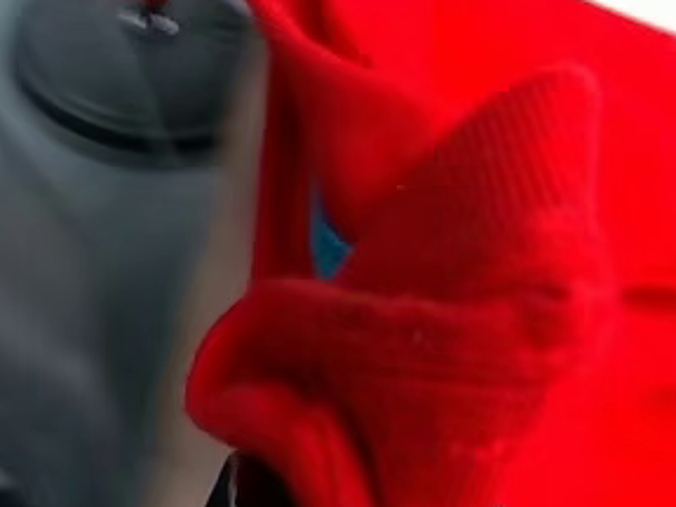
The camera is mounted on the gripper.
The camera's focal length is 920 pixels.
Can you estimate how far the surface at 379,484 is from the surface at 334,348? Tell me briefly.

~1 cm

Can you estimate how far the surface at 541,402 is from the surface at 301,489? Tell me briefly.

~2 cm

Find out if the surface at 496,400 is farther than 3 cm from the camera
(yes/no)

yes

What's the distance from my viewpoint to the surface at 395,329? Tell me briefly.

Around 7 cm.

